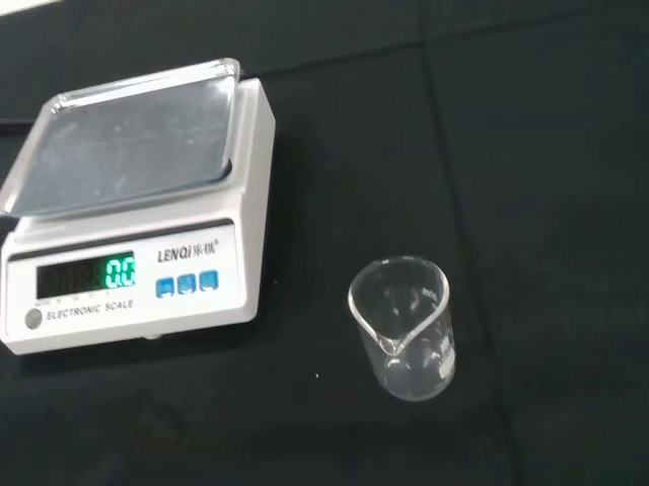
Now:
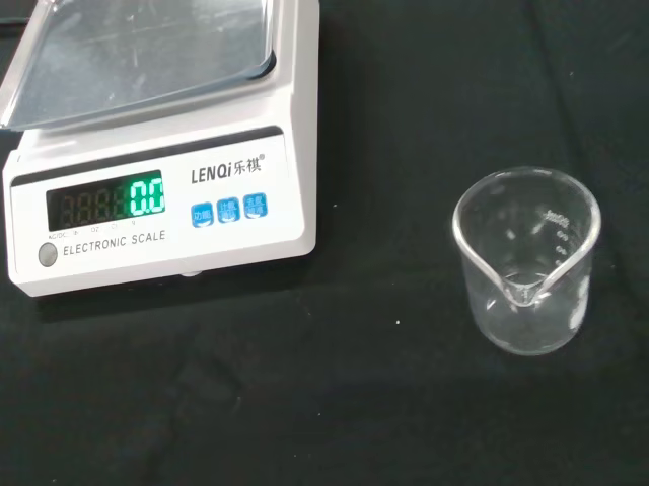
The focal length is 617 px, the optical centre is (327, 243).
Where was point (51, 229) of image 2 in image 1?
[38, 297]
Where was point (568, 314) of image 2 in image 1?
[436, 365]
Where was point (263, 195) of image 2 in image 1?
[215, 273]
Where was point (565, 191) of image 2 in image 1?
[430, 274]
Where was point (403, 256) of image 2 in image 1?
[325, 324]
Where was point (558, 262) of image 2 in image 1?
[435, 328]
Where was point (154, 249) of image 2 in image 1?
[123, 315]
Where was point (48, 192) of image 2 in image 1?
[38, 267]
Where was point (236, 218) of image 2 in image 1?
[193, 290]
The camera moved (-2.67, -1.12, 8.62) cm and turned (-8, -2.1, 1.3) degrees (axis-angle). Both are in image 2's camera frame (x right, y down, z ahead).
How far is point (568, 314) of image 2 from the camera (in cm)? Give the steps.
Match in image 1: (436, 365)
Lens distortion: small
Corrected for the turn = (436, 365) rotated by (8, 2.1, -1.3) degrees = (459, 275)
Shift in x = 459 - 568 = -109 px
Pixels from centre = 459 - 327 = 132 px
Depth = (focal length · move right - pixels from centre · move ahead) / shift = (617 · (-2.67) - 132 · 8.62) / (-109) = (-1647.39 - 1137.84) / (-109) = -2785.23 / (-109) = 25.6 cm
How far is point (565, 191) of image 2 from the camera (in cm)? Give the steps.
Match in image 1: (430, 274)
Lens distortion: small
Corrected for the turn = (430, 274) rotated by (8, 2.1, -1.3) degrees = (453, 185)
Shift in x = 453 - 565 = -112 px
Pixels from centre = 453 - 327 = 126 px
Depth = (focal length · move right - pixels from centre · move ahead) / shift = (617 · (-2.67) - 126 · 8.62) / (-112) = (-1647.39 - 1086.12) / (-112) = -2733.51 / (-112) = 24.4 cm
